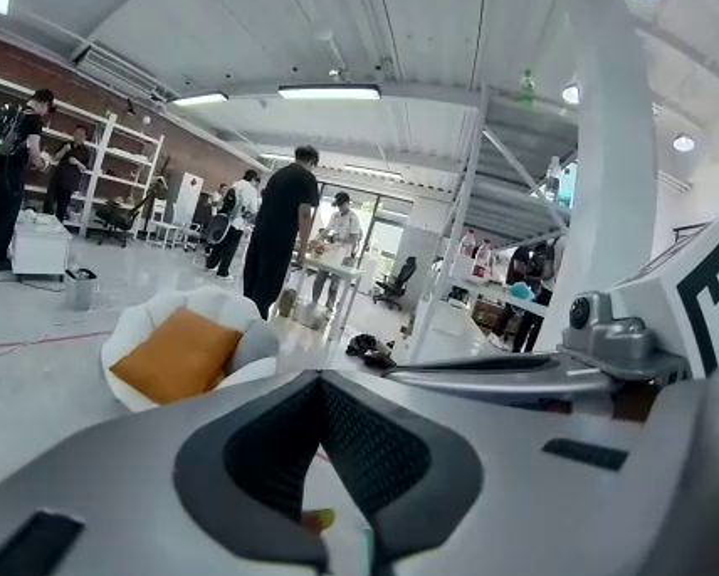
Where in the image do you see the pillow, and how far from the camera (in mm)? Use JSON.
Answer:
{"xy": [177, 351], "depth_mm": 962}

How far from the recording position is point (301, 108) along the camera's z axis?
10.714 ft

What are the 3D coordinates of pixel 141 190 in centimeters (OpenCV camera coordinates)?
(-406.8, -174.3, 347.2)

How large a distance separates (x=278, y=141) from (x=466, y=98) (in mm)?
3959

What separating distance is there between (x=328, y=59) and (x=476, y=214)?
2.287 metres

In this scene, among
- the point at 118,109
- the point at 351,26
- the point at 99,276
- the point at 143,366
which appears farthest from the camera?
the point at 118,109

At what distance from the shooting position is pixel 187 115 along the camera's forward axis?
3.826 meters

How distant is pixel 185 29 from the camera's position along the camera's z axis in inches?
58.72

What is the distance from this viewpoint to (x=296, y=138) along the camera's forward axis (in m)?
4.531

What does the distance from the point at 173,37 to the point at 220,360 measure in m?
3.641

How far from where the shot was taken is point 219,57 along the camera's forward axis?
206.9cm

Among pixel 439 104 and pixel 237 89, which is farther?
pixel 237 89

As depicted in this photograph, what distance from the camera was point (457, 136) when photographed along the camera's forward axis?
122.62 inches

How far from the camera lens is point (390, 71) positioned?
208.1cm

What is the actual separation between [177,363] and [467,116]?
357.7 cm

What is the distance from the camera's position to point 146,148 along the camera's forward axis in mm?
3305

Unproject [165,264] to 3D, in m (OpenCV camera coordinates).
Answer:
(-2.805, -0.267, 3.034)
